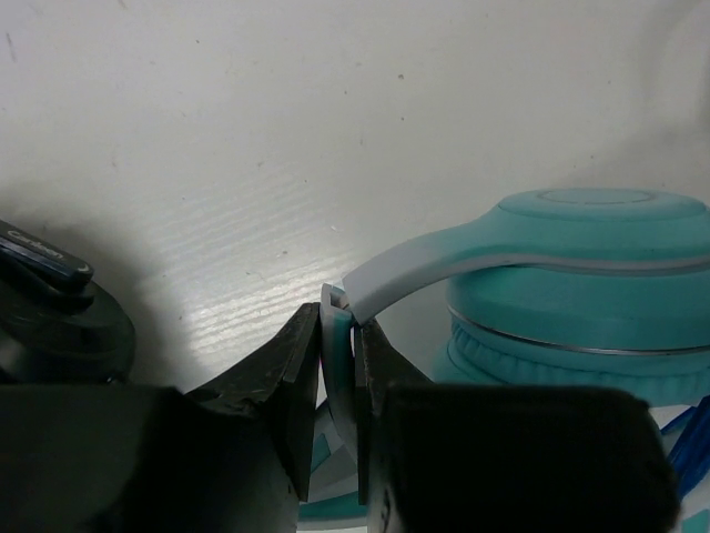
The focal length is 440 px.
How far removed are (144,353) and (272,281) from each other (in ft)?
0.252

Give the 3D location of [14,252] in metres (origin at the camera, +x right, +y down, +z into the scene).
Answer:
(-0.141, -0.007, 0.178)

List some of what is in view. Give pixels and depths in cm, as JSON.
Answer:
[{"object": "pale headband", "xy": [444, 250], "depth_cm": 12.0}]

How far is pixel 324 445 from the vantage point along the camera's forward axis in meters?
0.136

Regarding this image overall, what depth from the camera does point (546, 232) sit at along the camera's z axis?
0.120 metres

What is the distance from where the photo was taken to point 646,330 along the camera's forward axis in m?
0.107

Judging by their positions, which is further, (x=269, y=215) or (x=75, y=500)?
(x=269, y=215)

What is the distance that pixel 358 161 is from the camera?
229mm

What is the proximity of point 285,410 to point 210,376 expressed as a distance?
16.4cm

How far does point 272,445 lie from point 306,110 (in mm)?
199

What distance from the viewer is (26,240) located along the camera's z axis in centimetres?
18.2

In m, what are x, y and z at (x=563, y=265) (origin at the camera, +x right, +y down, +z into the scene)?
(0.055, -0.001, 0.115)

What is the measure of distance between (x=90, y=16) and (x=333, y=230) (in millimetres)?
177

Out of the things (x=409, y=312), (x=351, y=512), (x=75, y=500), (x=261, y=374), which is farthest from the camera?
(x=409, y=312)

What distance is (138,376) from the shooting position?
0.225 metres

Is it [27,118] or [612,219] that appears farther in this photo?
[27,118]

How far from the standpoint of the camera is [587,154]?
0.744ft

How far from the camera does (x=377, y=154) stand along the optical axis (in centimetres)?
22.9
